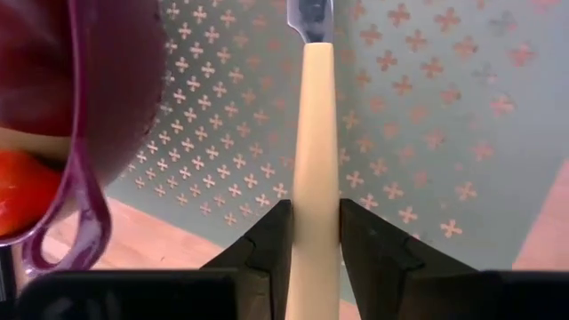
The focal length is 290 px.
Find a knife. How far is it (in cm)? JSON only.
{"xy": [315, 258], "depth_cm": 9.5}
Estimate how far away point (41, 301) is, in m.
0.04
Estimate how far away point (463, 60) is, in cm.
10.0
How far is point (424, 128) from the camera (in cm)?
10.9
